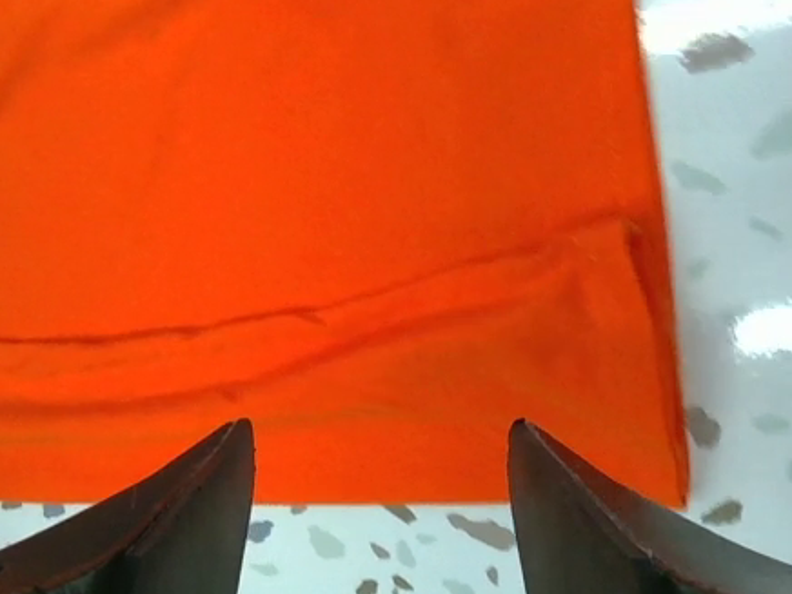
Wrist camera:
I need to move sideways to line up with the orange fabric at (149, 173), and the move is 10.3 cm left.
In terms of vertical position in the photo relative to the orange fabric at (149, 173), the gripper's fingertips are further down.
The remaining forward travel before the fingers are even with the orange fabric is 17.8 cm.
